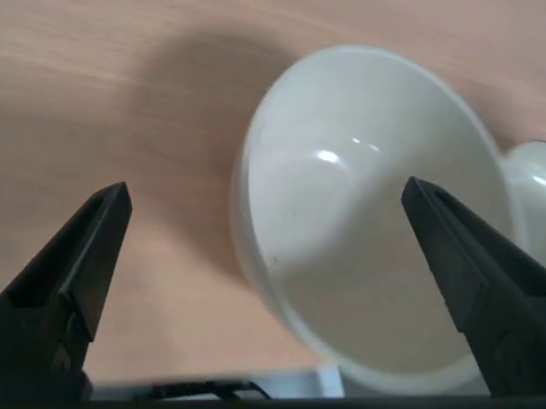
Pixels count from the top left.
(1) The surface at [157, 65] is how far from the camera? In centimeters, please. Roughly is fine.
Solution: 20
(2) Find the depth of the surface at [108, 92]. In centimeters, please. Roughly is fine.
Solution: 18
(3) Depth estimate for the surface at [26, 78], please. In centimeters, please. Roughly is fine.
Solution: 17
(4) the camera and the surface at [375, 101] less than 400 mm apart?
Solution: yes
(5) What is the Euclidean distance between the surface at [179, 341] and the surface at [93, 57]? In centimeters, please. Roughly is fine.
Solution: 15
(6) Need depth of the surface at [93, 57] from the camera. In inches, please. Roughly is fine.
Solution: 7
